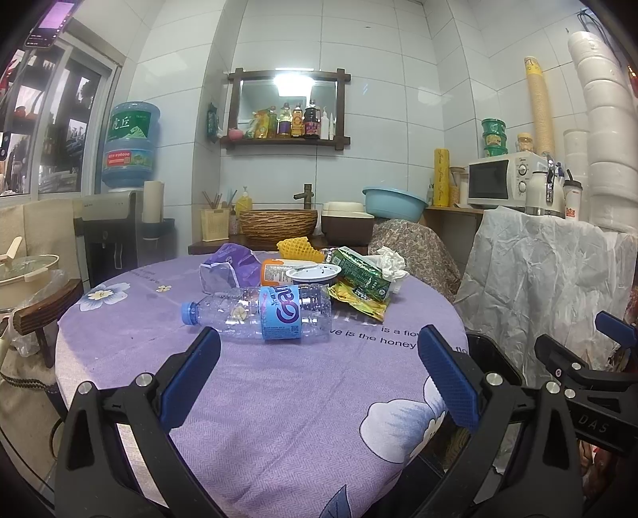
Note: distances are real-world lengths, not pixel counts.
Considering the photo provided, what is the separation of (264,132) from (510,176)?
50.51 inches

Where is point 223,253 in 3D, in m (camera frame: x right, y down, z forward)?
(-0.182, -0.011, 0.445)

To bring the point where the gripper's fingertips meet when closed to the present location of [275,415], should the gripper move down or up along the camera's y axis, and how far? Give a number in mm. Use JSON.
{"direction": "down", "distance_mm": 98}

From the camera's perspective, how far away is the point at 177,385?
0.066m

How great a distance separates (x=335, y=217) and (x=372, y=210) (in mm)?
276

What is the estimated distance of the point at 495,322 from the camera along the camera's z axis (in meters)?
0.733

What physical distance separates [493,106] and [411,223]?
1.058 metres

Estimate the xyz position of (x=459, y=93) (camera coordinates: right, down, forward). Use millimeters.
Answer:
(917, -1081, 1120)

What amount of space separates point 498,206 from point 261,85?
1.507 meters

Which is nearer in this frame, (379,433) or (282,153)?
(379,433)

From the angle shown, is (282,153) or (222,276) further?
(282,153)

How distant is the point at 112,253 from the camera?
742 mm

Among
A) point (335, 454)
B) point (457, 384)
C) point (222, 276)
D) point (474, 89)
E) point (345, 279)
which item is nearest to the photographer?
point (457, 384)

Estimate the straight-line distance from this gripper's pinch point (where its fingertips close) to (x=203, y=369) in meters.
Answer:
0.065

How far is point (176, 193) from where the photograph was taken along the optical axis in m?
0.973

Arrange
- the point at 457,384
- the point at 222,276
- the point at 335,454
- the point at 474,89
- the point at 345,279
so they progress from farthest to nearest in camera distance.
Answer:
the point at 474,89, the point at 345,279, the point at 222,276, the point at 335,454, the point at 457,384

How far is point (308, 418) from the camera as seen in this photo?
0.175 metres

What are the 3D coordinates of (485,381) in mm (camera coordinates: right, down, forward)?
(57, 42, 62)

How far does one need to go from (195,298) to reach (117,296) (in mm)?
182

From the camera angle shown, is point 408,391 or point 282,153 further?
point 282,153

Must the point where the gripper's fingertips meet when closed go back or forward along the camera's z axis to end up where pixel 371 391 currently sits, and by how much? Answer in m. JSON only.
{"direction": "forward", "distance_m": 0.080}

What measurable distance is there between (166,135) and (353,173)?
3.550 feet

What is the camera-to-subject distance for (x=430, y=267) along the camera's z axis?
3.470ft

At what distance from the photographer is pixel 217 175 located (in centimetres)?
130.7

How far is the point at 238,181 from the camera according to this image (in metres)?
1.368

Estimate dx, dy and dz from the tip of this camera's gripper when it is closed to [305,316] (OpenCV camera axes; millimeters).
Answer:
(-15, 32, 152)

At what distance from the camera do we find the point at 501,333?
2.279 feet
